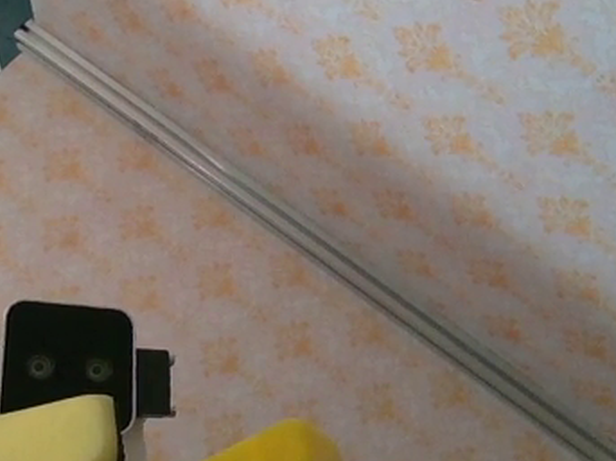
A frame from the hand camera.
Which is the far one, the spot at (261, 20) or the spot at (178, 101)?

The spot at (178, 101).

I'd like to know the distance between the spot at (261, 20) and the spot at (250, 452). Report lengths in mm.

About 575 millimetres.

what depth is the spot at (514, 210) at
Report lengths in mm.

About 668 millimetres.

Find which of the spot at (250, 452) and the spot at (541, 65) lies farther from the camera.

The spot at (541, 65).

Range to the spot at (606, 264)? Report lengths in mm.

About 653 millimetres.

